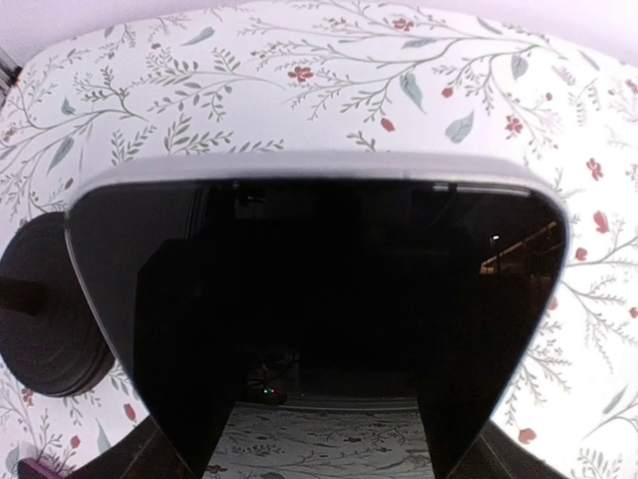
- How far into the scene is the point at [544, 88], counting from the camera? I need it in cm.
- 20 centimeters
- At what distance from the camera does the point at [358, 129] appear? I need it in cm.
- 19 centimeters
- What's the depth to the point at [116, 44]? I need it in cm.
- 22 centimeters
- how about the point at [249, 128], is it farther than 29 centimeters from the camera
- No
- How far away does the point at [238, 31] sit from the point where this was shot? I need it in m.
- 0.22 meters
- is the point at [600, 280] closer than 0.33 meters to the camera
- Yes
